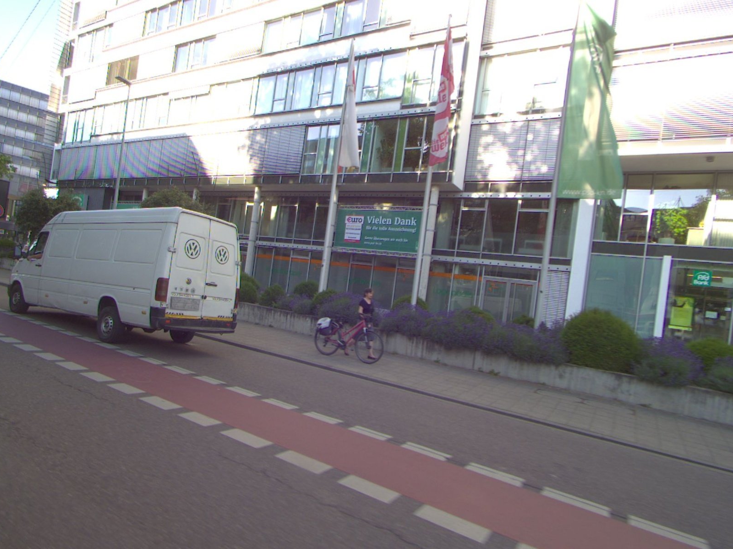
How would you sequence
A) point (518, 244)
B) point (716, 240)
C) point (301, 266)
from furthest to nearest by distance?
point (301, 266) > point (518, 244) > point (716, 240)

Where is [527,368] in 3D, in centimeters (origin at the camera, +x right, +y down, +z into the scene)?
(355, 202, 1019)

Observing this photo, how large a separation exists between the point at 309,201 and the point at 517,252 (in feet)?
47.0

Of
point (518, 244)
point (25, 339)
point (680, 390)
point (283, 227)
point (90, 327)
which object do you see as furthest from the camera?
point (283, 227)

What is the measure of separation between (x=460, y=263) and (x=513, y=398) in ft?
42.7

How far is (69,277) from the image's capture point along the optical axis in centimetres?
917

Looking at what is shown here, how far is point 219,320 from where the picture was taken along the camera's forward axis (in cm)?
827

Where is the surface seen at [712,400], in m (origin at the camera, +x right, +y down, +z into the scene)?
(6.30, 2.22, 8.58)

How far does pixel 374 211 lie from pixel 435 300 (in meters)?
5.19

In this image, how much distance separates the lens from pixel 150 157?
1216 inches

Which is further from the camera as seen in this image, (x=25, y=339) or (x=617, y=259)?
(x=617, y=259)

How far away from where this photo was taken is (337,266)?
81.3ft

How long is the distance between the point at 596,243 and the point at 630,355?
407 inches

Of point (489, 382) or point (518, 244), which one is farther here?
point (518, 244)

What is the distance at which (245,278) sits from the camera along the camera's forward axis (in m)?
8.79

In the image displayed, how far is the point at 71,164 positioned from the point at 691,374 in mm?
42133

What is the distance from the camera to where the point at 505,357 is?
10427 millimetres

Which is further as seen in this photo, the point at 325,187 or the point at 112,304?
the point at 325,187

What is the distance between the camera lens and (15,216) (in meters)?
22.7

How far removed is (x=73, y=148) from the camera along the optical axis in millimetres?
36201

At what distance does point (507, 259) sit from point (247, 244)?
47.0ft

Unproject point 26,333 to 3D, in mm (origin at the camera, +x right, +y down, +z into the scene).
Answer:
(-6569, 1096, 8350)

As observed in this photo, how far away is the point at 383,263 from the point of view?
2445cm
